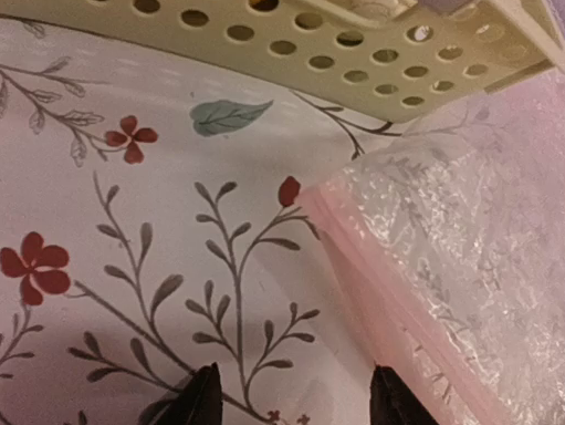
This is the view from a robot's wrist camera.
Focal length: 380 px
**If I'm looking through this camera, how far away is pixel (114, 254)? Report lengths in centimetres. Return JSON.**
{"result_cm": 9.5}

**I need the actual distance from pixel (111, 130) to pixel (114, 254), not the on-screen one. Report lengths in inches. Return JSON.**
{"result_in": 1.4}

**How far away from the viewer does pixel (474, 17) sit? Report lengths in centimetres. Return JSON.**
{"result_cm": 8.5}

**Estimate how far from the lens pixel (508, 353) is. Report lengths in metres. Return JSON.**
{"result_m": 0.172}

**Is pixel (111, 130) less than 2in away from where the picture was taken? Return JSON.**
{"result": false}

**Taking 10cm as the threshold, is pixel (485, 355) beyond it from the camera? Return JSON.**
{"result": true}

